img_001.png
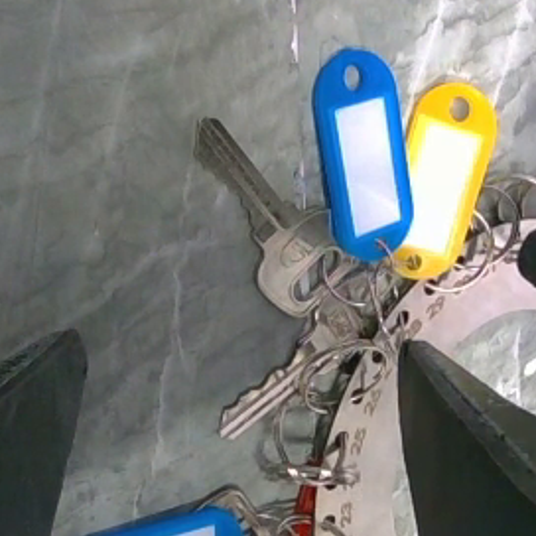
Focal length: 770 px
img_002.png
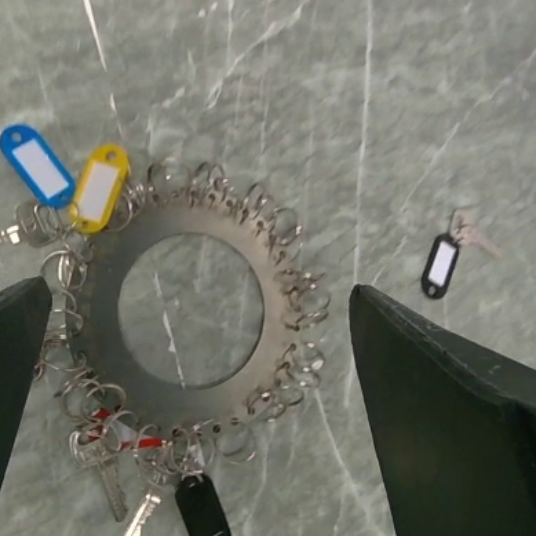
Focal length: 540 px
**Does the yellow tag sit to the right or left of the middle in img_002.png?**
Left.

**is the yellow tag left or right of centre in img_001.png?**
Right.

